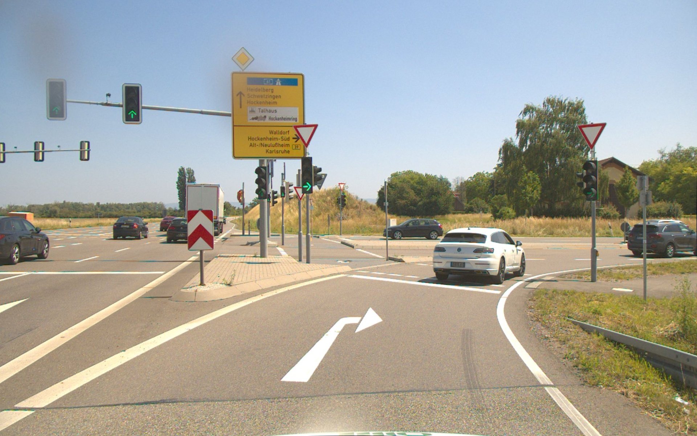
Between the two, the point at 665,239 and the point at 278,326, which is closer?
the point at 278,326

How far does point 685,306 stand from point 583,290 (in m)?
4.73

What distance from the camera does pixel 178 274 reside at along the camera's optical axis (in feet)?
52.1

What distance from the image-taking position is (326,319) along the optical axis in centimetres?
909

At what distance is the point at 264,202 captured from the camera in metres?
47.5

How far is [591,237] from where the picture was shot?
4329cm

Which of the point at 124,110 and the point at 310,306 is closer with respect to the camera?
the point at 310,306

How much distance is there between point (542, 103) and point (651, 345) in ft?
237

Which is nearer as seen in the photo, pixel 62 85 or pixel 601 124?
pixel 601 124

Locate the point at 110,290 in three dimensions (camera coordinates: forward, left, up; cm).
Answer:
(1238, 515, -153)

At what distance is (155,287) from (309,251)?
15.1 meters

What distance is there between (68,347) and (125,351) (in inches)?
30.0

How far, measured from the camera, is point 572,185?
75419 mm

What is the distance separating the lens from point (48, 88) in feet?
66.2

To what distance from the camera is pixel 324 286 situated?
13.8 metres

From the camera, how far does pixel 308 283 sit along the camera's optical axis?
14172 mm

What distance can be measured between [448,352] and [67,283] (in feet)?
34.4

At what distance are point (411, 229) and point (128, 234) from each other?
18.7 metres

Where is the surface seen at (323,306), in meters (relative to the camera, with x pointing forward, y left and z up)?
(10.27, 0.54, -1.54)

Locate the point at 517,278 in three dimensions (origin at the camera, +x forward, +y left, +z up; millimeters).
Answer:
(17144, -4772, -1776)

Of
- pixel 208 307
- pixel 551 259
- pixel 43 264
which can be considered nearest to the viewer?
pixel 208 307

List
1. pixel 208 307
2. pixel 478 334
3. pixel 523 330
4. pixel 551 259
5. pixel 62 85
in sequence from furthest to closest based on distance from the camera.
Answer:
pixel 551 259 → pixel 62 85 → pixel 208 307 → pixel 523 330 → pixel 478 334

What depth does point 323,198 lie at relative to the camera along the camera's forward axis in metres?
75.8
